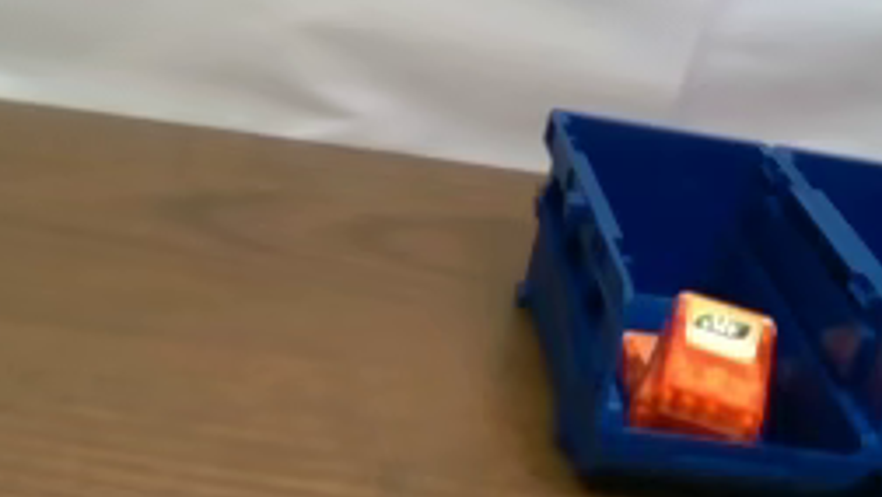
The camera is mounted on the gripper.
Prompt: Estimate the orange candy at (701,393)'s real width, not how big it looks in the image. (in centimeters)
Response: Approx. 4.0 centimeters

Prompt: What's the distance from my viewpoint to the orange candy at (701,393) in centimeters?
Response: Approx. 38.5 centimeters

